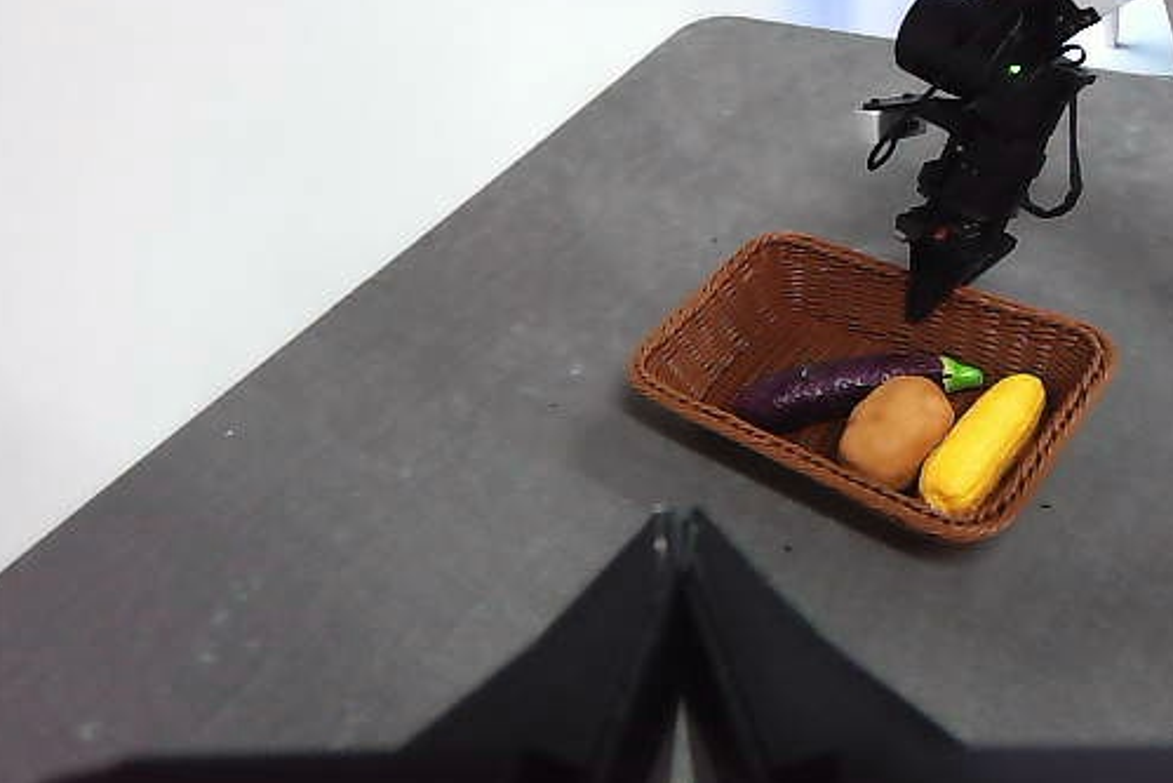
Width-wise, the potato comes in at fifty-six millimetres.
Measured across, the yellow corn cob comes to forty-two millimetres.
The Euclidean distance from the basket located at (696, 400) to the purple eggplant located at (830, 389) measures ninety-four millimetres.
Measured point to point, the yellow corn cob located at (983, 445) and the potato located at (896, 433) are fifty-three millimetres apart.
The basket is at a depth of seven hundred forty-six millimetres.
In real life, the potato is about eighty millimetres long.
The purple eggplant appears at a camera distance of seven hundred twenty-five millimetres.
